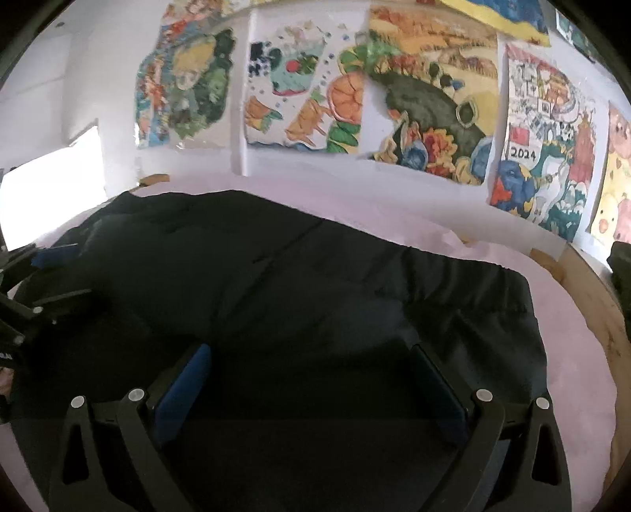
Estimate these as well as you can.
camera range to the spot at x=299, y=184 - 501 millimetres
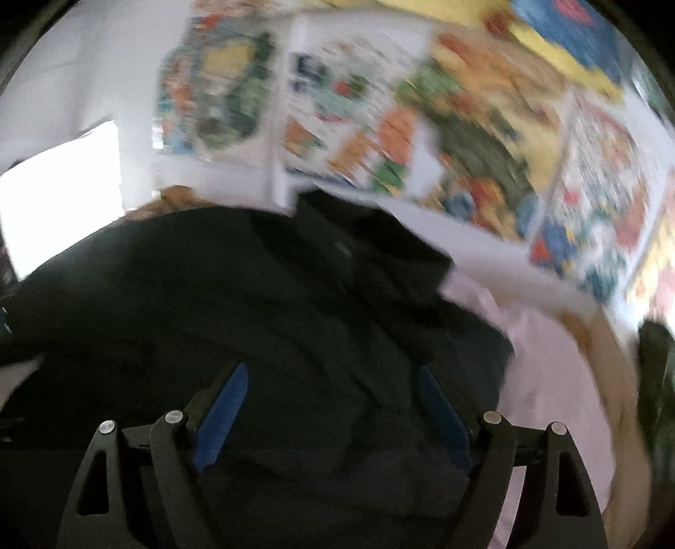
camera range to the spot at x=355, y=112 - 397 millimetres
